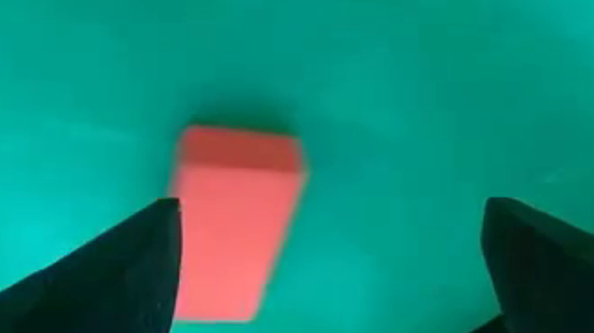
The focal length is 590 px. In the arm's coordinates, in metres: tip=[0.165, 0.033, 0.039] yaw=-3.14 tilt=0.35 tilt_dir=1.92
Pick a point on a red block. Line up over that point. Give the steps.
Red block: pixel (239, 181)
Going straight down, the gripper lands at: (301, 92)
Error right in the picture ≈ -0.016 m
Error up in the picture ≈ -0.015 m
Picture right, in the arm's axes = (cos(yaw), sin(yaw)) = (cos(-3.14), sin(-3.14)) = (-1.000, -0.002)
Picture up, in the arm's axes = (-sin(yaw), cos(yaw)) = (0.002, -1.000)
Move = error right × picture right + error up × picture up = -0.016 × (-1.000, -0.002) + (-0.015) × (0.002, -1.000) = (0.016, 0.015) m
Target = tip + move = (0.165, 0.033) + (0.016, 0.015) = (0.181, 0.048) m
Distance to move = √(0.016² + 0.015²) = 0.022 m
Already lined up (within 0.02 m)? 0.022 ≥ 0.02, so no
